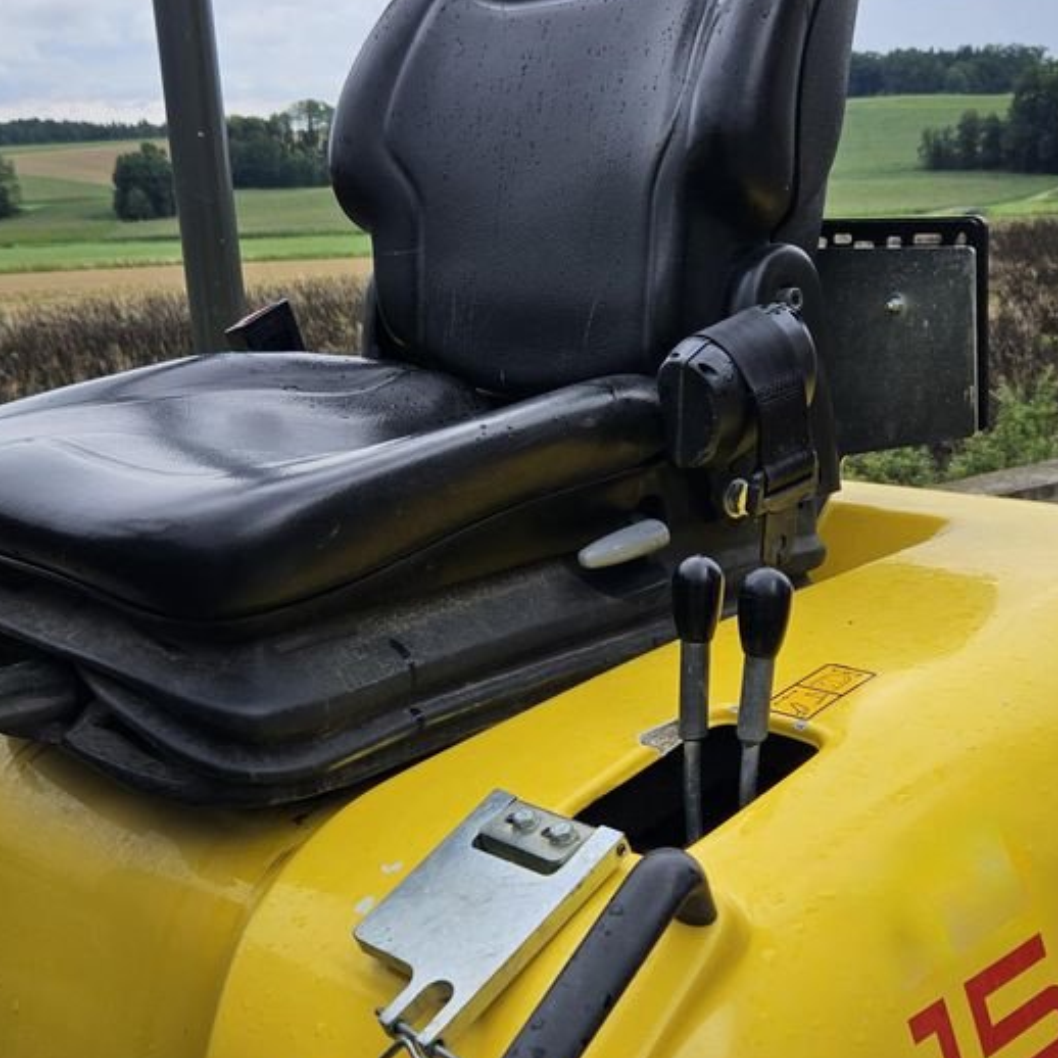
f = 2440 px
What depth would a depth sensor at the camera report for the metal mounting plate at (483, 907)? Use centimeters. No need to be exact. Number only. 131
The black rubber grip at (587, 1001) — depth? Use centimeters. No need to be exact. Number only. 121
